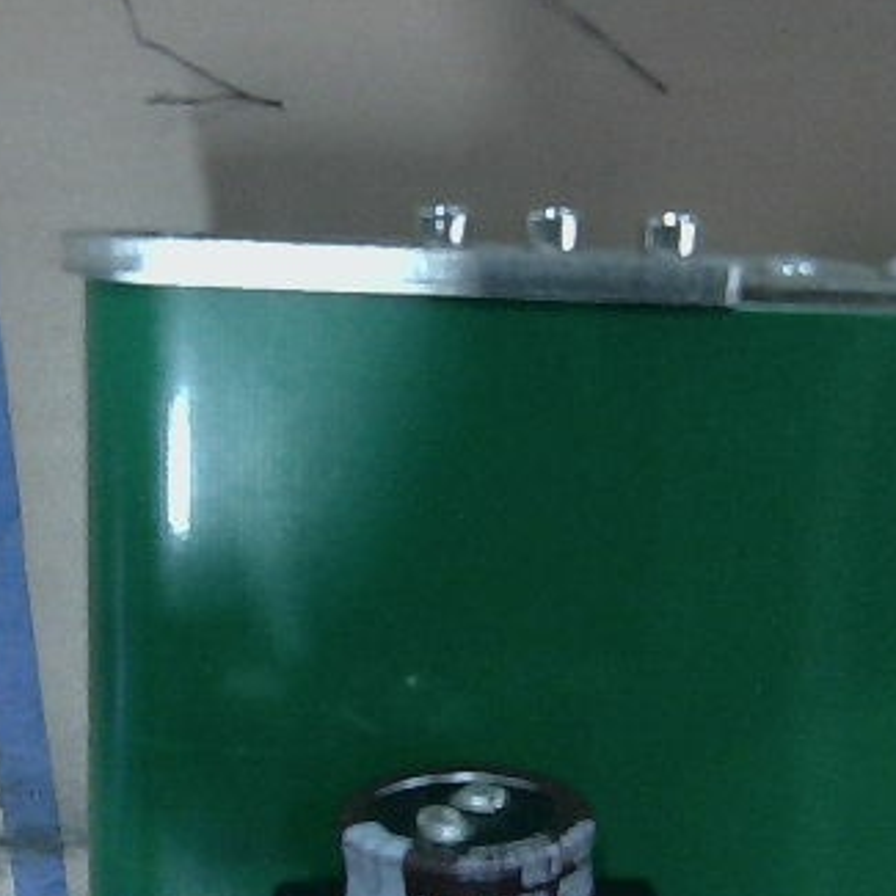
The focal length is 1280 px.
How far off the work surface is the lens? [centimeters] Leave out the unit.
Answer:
22.6
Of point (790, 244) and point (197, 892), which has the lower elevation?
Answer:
point (790, 244)
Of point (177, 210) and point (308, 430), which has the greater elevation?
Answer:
point (308, 430)
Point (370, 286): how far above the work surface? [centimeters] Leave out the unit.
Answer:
7.4
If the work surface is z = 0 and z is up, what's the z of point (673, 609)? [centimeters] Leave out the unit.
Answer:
7.1
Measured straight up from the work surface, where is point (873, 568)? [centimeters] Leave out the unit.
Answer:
7.0
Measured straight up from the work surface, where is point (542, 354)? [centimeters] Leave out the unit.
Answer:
7.3
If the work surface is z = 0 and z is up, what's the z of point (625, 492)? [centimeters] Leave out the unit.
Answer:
7.2
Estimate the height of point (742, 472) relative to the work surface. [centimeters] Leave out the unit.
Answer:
7.1
